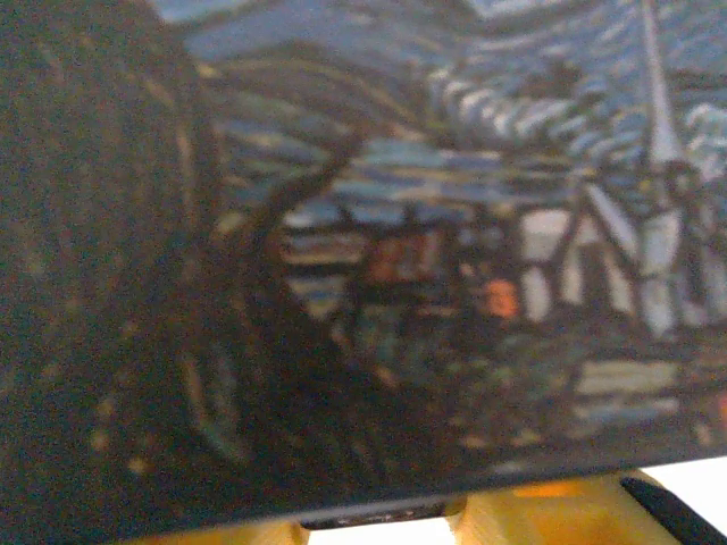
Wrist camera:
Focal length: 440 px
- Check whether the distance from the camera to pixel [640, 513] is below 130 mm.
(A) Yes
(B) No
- A
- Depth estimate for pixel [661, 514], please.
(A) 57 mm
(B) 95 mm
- A
